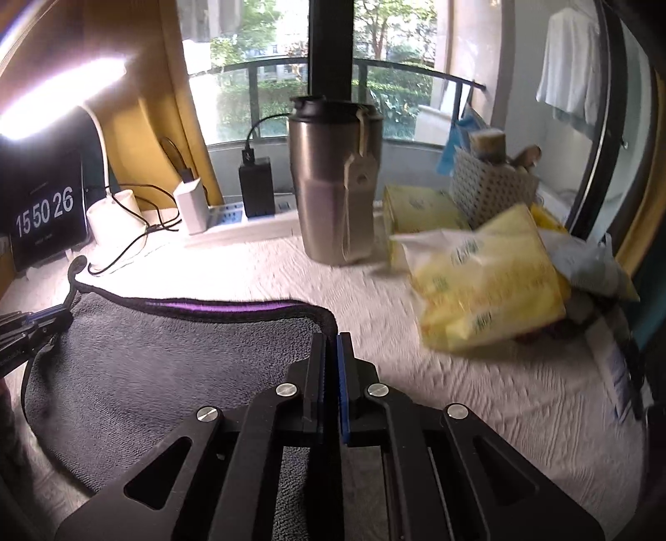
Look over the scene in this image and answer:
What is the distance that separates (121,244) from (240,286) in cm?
23.2

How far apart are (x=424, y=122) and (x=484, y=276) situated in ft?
7.91

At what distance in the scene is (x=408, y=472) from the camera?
0.04 meters

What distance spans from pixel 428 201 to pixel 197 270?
283 mm

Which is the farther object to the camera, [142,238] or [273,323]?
[142,238]

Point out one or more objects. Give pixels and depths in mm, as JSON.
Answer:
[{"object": "steel tumbler", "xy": [333, 179], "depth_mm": 205}, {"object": "grey towel", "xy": [167, 354], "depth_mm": 171}, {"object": "white perforated basket", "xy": [491, 187], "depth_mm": 240}]

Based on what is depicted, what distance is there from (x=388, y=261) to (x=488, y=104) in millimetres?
2062

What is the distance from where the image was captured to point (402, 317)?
22.2cm

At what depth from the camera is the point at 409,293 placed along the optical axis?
0.24 metres

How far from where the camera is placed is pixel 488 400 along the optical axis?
15.3cm

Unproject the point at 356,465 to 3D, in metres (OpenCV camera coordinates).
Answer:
(0.018, 0.122, 0.127)

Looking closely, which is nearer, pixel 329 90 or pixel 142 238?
pixel 142 238

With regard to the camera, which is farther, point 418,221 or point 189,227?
point 189,227

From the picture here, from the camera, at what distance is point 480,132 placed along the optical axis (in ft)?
0.75

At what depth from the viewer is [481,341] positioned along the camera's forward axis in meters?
0.16

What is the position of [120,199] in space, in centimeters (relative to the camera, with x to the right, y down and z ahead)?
(-31.2, -11.0, 27.9)

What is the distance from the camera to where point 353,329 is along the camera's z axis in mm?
213

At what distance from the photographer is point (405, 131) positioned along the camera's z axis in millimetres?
2017
